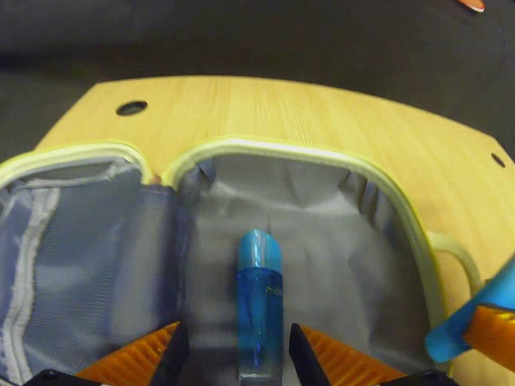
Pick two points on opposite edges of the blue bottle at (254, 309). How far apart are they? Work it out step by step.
Physical span ≈ 3.1 cm
Edge pixels: (236, 310), (282, 309)
Span in the image = √((282 - 236)² + (310 - 309)²) = 46 px
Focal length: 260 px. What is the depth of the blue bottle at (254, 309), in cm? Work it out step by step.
Depth = focal length × physical span / span in the image = 260 × 3.1 / 46 = 17.5 cm
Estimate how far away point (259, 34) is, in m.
0.321
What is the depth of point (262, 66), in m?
0.394
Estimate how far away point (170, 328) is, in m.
0.130
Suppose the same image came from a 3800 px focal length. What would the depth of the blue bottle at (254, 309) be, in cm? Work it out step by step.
Depth = focal length × physical span / span in the image = 3800 × 3.1 / 46 = 256.1 cm
